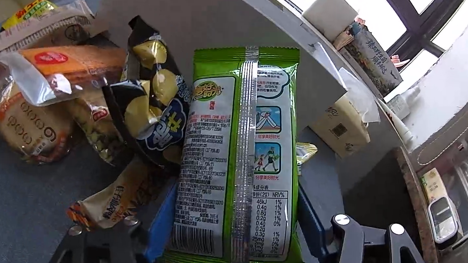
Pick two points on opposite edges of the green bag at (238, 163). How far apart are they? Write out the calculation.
Physical span ≈ 5.9 cm
Opposite edges: (181, 163), (296, 164)
Apparent span = √((296 - 181)² + (164 - 163)²) = 115 px
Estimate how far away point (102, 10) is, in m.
0.179
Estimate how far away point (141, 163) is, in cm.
12.5
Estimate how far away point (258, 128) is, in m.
0.105
